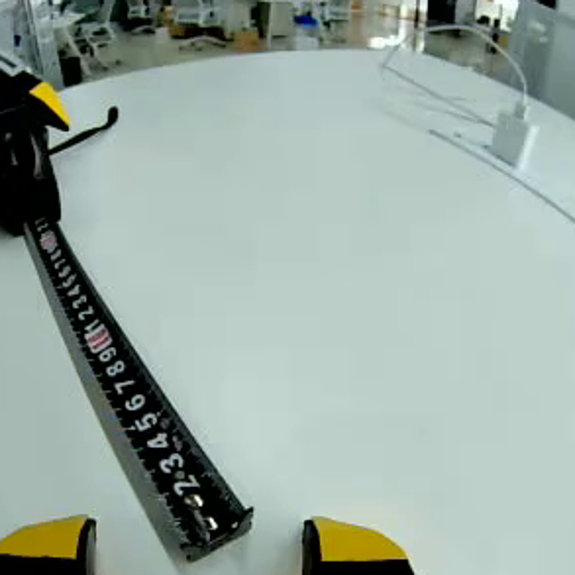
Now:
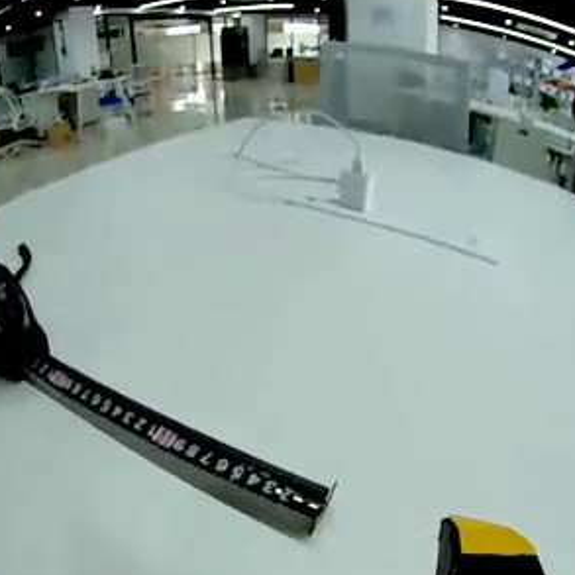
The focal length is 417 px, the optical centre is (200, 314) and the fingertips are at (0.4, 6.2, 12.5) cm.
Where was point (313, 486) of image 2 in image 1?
[225, 494]
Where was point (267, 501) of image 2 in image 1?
[152, 483]
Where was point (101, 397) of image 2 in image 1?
[69, 270]
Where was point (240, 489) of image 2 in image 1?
[132, 449]
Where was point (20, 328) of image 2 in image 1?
[30, 177]
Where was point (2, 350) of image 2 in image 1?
[9, 198]
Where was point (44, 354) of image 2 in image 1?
[52, 213]
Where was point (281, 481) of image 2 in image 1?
[190, 464]
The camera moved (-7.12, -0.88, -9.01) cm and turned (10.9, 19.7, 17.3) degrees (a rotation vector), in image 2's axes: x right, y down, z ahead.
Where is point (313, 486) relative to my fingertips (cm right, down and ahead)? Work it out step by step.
In image 1: (225, 494)
Lens distortion: significant, but it mostly cancels in the depth
Corrected for the turn = (225, 494) rotated by (-10.9, -19.7, -17.3) degrees = (149, 606)
Shift in x = 149 - 313 = -164 px
Pixels from centre = 149 - 200 = -51 px
Depth = (focal length * move right - pixels from centre * move ahead) / shift = (417 * (-7.12) - (-51) * (-9.01)) / (-164) = (-2969.04 - 459.51) / (-164) = -3428.55 / (-164) = 20.9 cm
Right of the camera ≈ 6.2 cm
Down from the camera ≈ 9.5 cm
Offset = (right, down, depth) - fingertips = (6.2, 9.5, 20.9) - (0.4, 6.2, 12.5) = (5.8, 3.3, 8.4) cm
Would closing now pinch that exact spot? no
